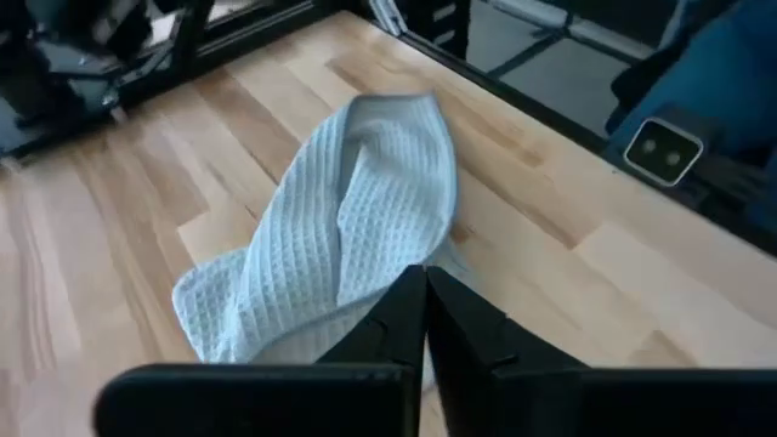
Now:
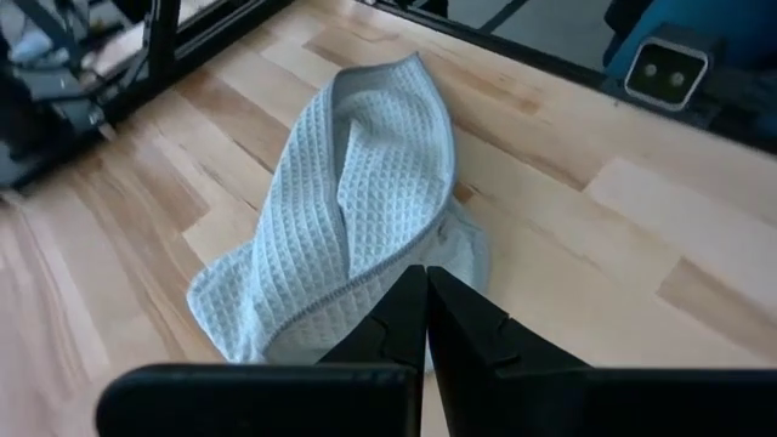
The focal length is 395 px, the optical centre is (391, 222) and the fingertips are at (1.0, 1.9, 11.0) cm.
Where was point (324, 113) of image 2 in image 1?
[336, 134]
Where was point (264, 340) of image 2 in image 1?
[245, 352]
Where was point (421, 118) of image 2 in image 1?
[429, 154]
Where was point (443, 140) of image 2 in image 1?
[447, 179]
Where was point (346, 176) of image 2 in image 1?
[349, 199]
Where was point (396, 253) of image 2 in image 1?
[386, 283]
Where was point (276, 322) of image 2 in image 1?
[259, 335]
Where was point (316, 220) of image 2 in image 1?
[313, 237]
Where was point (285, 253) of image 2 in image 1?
[278, 265]
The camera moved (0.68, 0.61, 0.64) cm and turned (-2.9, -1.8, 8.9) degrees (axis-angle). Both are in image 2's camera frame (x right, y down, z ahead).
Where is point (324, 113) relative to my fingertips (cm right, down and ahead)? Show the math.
Match in image 1: (336, 134)
Lens distortion: small
With the camera's turn undone = (336, 134) rotated by (2.9, 1.8, -8.9) degrees = (333, 122)
Disparity in x = 333 - 324 = 9 px, too small to triangulate
Estimated depth ≈ 32.9 cm
Right of the camera = (x - centre x) · depth / focal length = (324 - 391) · 32.9 / 395 = -5.6 cm
Down from the camera = (y - centre y) · depth / focal length = (113 - 222) · 32.9 / 395 = -9.1 cm
From the fingertips = (right, down, depth) - fingertips = (-5.6, -9.1, 32.9) - (1.0, 1.9, 11.0) = (-6.6, -11.0, 21.9) cm
If I closed now, would that point be between the fingertips? no
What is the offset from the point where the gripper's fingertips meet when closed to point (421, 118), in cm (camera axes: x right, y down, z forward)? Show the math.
Match in image 1: (429, 154)
Lens distortion: small
With the camera's turn undone = (429, 154) rotated by (2.9, 1.8, -8.9) degrees = (429, 127)
Disparity in y = 127 - 118 = 9 px, too small to triangulate
Estimated depth ≈ 33.0 cm
Right of the camera = (x - centre x) · depth / focal length = (421 - 391) · 33.0 / 395 = 2.5 cm
Down from the camera = (y - centre y) · depth / focal length = (118 - 222) · 33.0 / 395 = -8.7 cm
From the fingertips = (right, down, depth) - fingertips = (2.5, -8.7, 33.0) - (1.0, 1.9, 11.0) = (1.5, -10.6, 22.0) cm
If I closed now, would that point be between the fingertips? no
